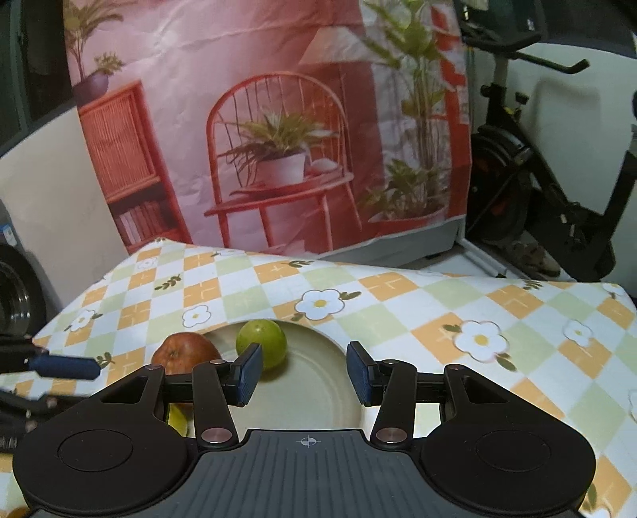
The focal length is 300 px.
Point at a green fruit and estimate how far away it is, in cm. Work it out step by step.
Location: (266, 333)
Opposite edges: (241, 328), (285, 356)
Size in the image = √((285 - 241)² + (356 - 328)²) = 52 px
Real size ≈ 4.4 cm
Depth = focal length × real size / size in the image = 300 × 4.4 / 52 = 25.4 cm
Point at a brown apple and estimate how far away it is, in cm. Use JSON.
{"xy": [182, 351], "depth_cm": 22.1}
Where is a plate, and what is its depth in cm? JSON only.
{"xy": [308, 393], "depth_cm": 23.1}
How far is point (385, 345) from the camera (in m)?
0.267
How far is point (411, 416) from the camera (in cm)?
6.4
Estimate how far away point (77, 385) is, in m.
0.271
